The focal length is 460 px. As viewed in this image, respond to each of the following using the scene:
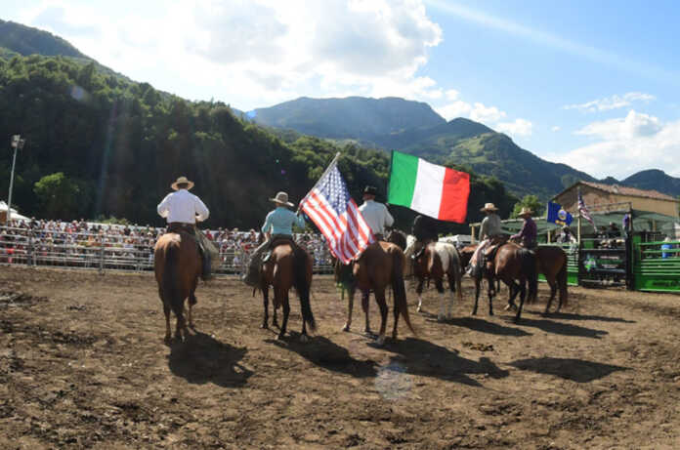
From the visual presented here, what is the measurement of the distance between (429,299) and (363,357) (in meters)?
7.66

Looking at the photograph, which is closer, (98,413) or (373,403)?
(98,413)

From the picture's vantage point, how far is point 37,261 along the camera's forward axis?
60.2 ft

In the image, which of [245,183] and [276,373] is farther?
[245,183]

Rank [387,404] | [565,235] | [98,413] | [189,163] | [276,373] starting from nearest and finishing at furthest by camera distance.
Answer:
[98,413] → [387,404] → [276,373] → [565,235] → [189,163]

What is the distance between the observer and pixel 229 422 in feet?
12.7

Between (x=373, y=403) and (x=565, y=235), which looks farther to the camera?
(x=565, y=235)

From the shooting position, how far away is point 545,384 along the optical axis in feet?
17.1

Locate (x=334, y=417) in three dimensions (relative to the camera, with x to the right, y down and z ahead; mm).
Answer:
(-48, 1727, 4090)

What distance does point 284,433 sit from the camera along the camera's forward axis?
12.2 feet

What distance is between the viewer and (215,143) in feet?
207

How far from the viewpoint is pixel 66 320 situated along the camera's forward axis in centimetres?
687

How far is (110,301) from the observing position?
9.52 meters

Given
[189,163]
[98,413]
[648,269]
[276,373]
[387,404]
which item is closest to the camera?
[98,413]

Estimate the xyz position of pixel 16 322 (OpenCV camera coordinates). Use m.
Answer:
(-4.47, 1.35, 6.29)

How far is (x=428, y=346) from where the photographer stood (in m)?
7.05

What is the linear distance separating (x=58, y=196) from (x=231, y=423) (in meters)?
48.6

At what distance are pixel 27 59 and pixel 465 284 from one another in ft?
242

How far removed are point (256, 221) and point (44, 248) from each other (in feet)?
143

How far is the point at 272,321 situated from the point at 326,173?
2.95 m

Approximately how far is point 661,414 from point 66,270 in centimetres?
1802

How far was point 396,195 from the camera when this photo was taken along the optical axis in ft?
27.9

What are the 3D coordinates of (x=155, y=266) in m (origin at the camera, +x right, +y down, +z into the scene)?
(-2.68, 0.61, 6.64)
